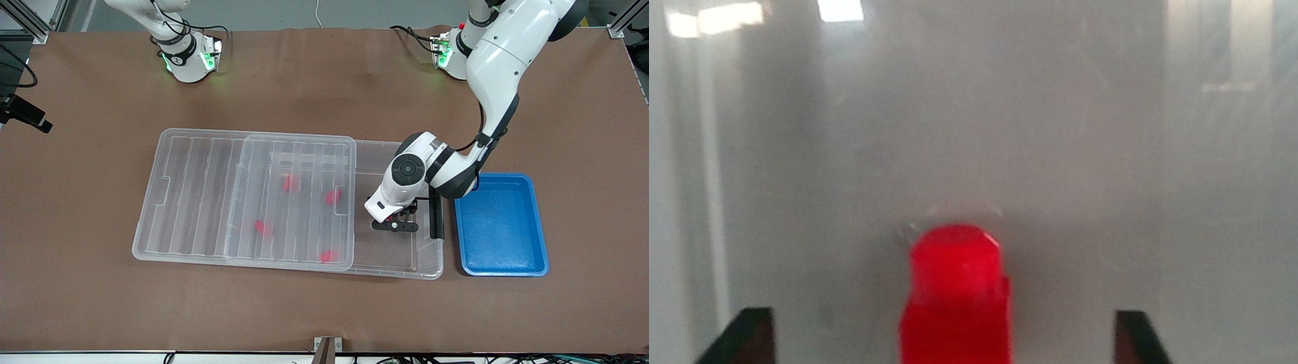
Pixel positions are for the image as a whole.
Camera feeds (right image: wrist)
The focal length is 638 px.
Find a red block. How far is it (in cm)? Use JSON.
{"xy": [954, 363], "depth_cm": 17.6}
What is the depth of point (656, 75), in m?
0.207
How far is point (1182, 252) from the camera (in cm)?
20.5
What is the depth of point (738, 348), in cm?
13.2
